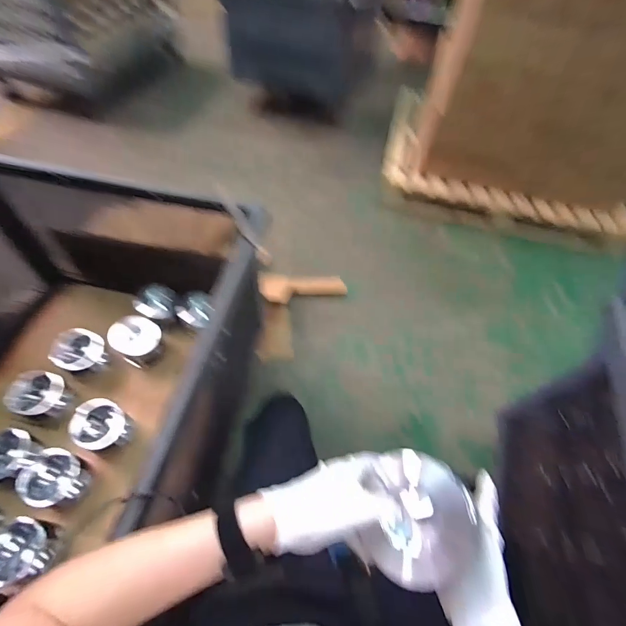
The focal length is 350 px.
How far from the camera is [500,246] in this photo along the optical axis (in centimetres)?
193.7

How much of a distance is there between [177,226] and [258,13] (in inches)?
53.90

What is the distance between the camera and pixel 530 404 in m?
0.915

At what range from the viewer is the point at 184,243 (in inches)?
57.55

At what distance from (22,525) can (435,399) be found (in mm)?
1286

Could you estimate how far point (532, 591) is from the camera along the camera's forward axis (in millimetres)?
708

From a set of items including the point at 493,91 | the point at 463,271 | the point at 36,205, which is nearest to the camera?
the point at 36,205

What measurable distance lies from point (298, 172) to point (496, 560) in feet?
8.095

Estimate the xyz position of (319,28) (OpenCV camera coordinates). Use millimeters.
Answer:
(39, -1598, 1962)

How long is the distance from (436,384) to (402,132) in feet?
4.839

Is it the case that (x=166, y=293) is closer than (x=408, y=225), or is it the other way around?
(x=166, y=293)

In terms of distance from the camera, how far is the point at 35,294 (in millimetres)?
1127

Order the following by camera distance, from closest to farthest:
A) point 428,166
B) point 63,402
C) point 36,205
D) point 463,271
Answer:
point 63,402, point 36,205, point 428,166, point 463,271

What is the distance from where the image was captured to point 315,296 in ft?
5.048

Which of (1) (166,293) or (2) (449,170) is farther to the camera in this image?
(2) (449,170)

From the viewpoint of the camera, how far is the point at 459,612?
36.2cm

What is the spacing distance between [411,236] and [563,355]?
3.297ft

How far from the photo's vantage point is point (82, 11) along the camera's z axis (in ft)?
5.933

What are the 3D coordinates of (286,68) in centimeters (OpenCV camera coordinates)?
(-16.3, -151.2, 216.1)

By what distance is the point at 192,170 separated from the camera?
252.4 centimetres

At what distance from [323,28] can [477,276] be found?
1.658m

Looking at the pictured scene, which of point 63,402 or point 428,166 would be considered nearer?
point 63,402

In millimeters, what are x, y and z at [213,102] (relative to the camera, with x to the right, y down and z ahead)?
(-651, -1380, 2291)
